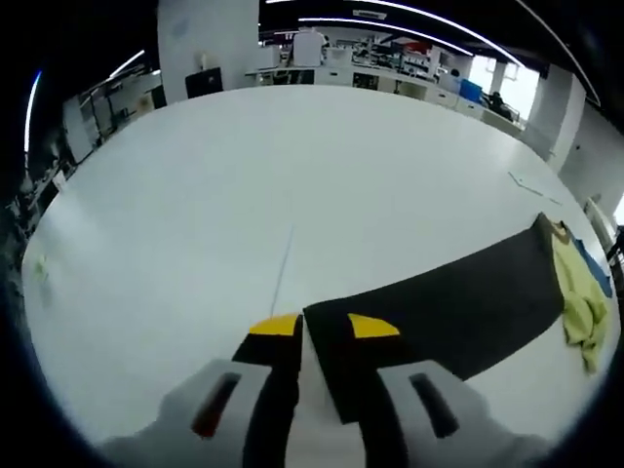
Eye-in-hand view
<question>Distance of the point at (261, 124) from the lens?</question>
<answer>roughly 36.9 centimeters</answer>
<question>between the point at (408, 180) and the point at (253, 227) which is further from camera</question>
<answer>the point at (408, 180)</answer>
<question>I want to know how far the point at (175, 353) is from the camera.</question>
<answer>roughly 10.2 centimeters</answer>
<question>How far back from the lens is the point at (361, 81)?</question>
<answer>roughly 359.5 centimeters</answer>
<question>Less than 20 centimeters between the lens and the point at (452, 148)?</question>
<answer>no</answer>
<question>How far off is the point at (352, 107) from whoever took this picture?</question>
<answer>roughly 46.8 centimeters</answer>
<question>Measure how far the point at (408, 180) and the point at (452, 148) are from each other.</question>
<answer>roughly 22.1 centimeters</answer>
